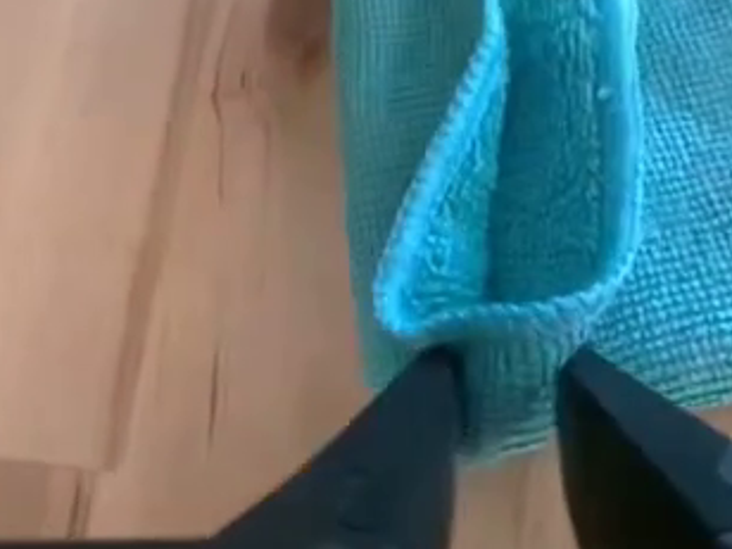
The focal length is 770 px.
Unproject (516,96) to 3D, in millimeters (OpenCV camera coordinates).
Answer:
(25, -30, 125)

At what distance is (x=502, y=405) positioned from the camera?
0.105m

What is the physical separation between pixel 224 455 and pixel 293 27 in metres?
0.088

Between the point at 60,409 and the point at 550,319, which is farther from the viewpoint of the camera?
the point at 60,409

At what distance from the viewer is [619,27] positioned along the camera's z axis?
0.123 metres

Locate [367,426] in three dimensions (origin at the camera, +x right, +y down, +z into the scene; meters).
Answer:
(0.000, 0.015, 0.079)

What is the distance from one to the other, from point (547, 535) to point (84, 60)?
0.467ft

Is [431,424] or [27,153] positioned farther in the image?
[27,153]

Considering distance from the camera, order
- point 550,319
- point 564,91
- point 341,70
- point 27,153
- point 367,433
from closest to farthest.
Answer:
point 367,433 → point 550,319 → point 564,91 → point 341,70 → point 27,153

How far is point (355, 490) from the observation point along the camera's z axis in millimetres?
66

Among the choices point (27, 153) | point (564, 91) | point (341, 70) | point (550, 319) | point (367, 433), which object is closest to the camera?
point (367, 433)

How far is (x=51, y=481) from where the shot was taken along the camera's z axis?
0.151 meters

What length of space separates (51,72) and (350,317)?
98 mm

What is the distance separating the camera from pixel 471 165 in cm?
12.1

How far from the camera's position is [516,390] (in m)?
0.104

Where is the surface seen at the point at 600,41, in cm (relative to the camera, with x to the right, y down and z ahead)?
(3.9, -3.8, 12.2)

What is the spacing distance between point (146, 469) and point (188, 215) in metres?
0.049

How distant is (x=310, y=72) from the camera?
0.159 metres

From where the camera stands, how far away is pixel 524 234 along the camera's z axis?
0.117 metres

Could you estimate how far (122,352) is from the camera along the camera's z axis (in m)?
0.154

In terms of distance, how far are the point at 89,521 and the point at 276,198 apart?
6.9 cm

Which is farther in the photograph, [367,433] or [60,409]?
[60,409]

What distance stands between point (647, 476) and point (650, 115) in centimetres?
7.7
